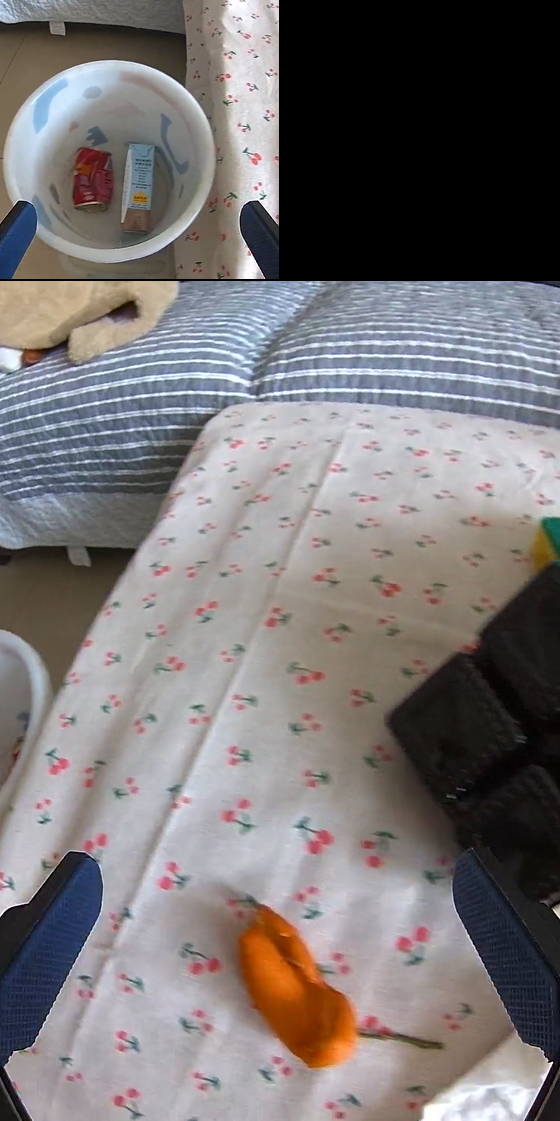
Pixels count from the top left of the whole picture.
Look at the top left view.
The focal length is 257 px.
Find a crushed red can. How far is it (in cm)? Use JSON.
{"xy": [93, 178], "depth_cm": 32.7}
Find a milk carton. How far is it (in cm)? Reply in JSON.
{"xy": [137, 187], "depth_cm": 31.3}
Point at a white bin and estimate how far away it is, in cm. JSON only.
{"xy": [30, 117], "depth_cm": 22.2}
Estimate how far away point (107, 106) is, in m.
0.291
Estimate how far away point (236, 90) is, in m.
0.222
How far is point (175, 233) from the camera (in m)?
0.176
